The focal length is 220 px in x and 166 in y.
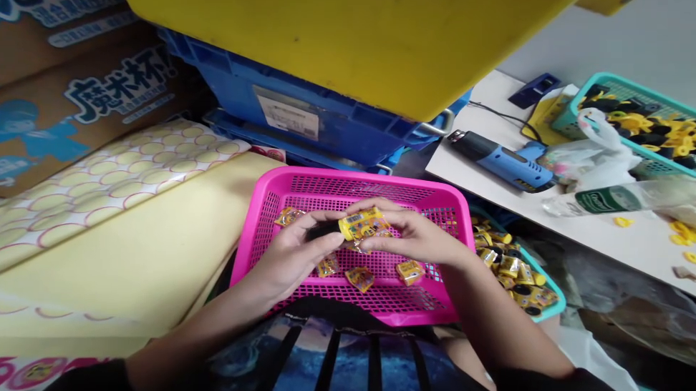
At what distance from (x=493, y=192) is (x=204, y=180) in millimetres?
609

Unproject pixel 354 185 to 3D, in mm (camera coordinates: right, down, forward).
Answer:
(10, -24, 396)

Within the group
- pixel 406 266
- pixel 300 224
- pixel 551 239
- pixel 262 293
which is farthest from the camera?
pixel 551 239

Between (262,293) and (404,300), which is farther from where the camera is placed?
(404,300)

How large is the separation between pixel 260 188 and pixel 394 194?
249 millimetres

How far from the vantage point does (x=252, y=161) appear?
17.05 inches

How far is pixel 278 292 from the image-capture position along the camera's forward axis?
0.231 meters

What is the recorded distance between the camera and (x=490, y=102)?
25.30 inches

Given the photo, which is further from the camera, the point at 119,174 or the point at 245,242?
the point at 119,174

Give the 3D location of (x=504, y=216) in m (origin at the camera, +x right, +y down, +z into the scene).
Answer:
(0.448, 0.075, 0.693)

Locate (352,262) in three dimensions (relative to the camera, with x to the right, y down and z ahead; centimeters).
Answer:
(0.6, 15.6, 42.4)

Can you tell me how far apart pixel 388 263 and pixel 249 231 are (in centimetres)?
26.8

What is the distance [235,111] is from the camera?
1.331ft

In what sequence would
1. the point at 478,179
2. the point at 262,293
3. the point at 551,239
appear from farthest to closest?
the point at 551,239, the point at 478,179, the point at 262,293

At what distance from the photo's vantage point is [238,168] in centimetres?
41.2

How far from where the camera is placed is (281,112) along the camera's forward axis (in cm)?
35.1

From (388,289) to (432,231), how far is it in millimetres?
225

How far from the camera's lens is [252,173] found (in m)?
0.414

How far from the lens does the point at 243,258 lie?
290 millimetres

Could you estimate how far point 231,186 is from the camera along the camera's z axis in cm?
38.7

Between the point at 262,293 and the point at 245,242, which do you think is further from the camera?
the point at 245,242

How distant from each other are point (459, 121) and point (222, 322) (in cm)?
73.1

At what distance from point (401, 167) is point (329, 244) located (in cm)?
62.5
